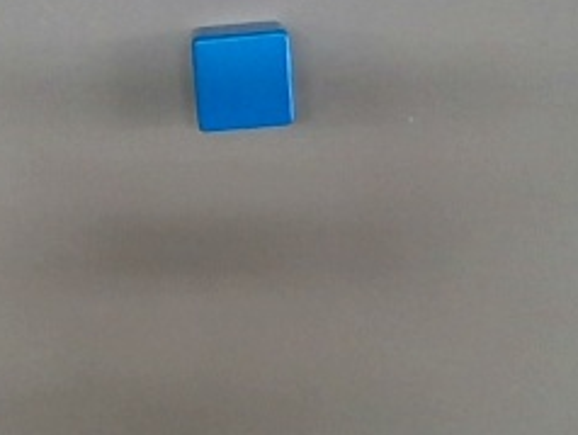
the blue block at (244, 93) breadth: 5 cm.
the blue block at (244, 93) distance to camera: 48 cm.
